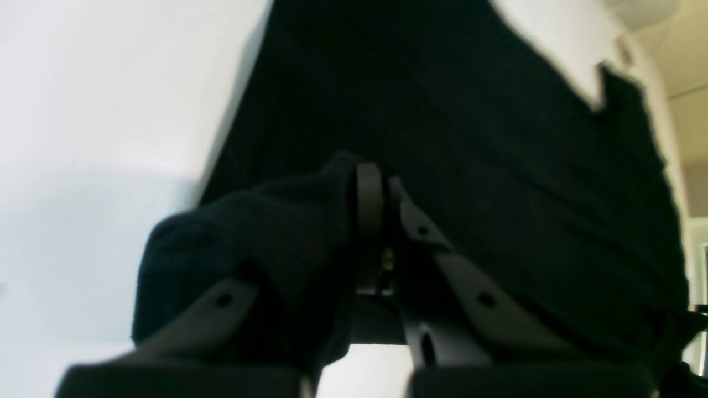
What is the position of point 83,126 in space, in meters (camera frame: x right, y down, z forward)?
(-0.120, -0.033, 0.129)

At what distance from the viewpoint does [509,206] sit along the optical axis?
0.969 feet

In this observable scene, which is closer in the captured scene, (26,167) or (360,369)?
(26,167)

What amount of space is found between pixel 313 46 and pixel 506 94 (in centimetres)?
22.0

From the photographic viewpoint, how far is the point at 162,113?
0.145 m

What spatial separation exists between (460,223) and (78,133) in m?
0.250

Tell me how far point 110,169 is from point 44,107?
0.035 m

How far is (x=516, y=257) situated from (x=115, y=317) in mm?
302

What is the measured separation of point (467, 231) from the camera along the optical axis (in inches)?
10.32

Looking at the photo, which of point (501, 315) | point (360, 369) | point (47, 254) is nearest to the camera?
point (501, 315)

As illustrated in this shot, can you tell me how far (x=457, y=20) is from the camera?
11.65 inches

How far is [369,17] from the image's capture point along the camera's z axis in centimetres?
24.2

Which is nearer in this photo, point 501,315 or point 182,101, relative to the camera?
point 501,315

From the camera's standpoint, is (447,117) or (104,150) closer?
(104,150)

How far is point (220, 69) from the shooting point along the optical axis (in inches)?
6.46

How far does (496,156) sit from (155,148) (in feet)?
0.913

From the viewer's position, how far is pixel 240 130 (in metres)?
0.166

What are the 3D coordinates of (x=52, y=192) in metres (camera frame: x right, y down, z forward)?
(-0.125, -0.004, 0.120)

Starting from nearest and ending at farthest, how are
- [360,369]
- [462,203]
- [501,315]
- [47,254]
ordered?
[501,315]
[47,254]
[360,369]
[462,203]

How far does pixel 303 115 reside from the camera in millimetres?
195

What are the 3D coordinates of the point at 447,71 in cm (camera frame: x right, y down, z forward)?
(8.1, -12.2, 27.8)

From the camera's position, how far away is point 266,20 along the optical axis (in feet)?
0.612

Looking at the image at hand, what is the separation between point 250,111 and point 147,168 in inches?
2.40
